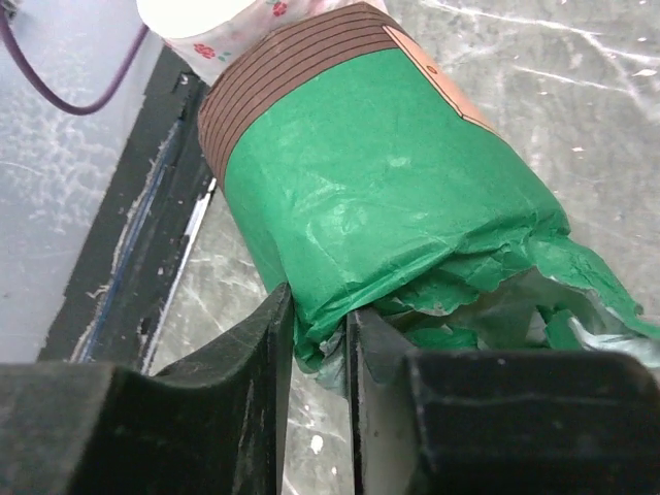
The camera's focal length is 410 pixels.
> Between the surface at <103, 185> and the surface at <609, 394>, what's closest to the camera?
surface at <609, 394>
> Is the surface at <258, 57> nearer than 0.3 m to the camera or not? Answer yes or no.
yes
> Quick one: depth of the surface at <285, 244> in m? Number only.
0.131
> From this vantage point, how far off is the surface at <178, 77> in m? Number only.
0.349
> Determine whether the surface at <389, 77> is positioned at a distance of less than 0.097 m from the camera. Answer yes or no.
no
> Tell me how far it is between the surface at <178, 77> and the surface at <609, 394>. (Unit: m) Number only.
0.388
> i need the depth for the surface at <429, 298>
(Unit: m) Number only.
0.117
